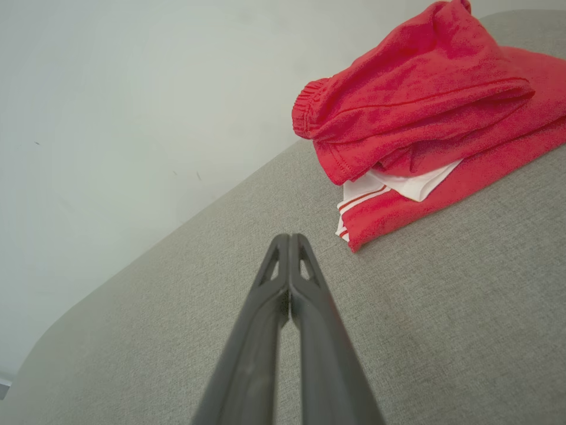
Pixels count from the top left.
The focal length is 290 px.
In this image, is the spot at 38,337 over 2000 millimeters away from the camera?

no

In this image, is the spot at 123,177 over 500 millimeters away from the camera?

yes

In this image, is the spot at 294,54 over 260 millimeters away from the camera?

yes

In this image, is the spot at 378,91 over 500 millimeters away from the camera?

no

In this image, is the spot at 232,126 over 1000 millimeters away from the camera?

no

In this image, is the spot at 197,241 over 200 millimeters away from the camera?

yes

